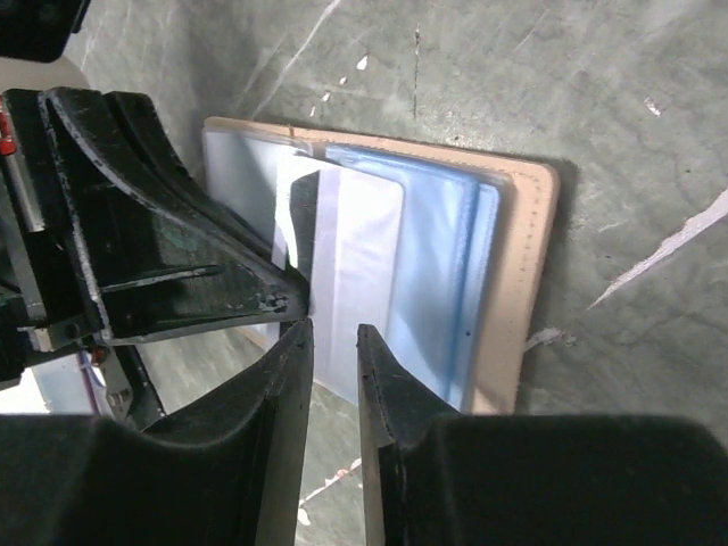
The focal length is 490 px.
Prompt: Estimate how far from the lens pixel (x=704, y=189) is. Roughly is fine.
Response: 102 mm

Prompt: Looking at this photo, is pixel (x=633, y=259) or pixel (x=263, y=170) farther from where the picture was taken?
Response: pixel (x=263, y=170)

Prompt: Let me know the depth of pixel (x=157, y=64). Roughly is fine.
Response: 261 mm

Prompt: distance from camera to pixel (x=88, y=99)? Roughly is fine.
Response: 185 mm

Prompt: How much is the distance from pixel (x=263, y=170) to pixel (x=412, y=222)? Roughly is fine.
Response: 85 mm

